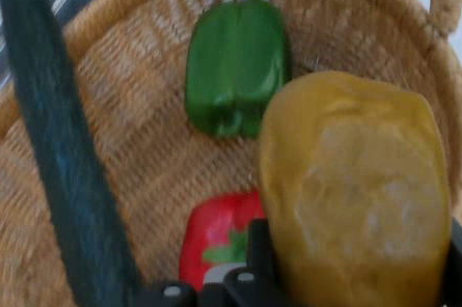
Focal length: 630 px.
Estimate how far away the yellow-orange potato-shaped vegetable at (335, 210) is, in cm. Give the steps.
Actual size ~ 4.5 cm
Edge pixels: (265, 210), (450, 210)
Size in pixels = 450 - 265 = 185 px
Distance from the camera = focal length * actual size / size in pixels = 630 * 4.5 / 185 = 15.3 cm
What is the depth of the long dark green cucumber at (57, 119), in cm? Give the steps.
Actual size ~ 3.3 cm
Edge pixels: (26, 129), (83, 112)
Size in pixels = sqrt((83 - 26)**2 + (129 - 112)**2) = 59 px
Distance from the camera = focal length * actual size / size in pixels = 630 * 3.3 / 59 = 35.2 cm
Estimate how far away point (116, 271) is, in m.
0.35
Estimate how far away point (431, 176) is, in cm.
15.4
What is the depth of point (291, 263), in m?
0.15
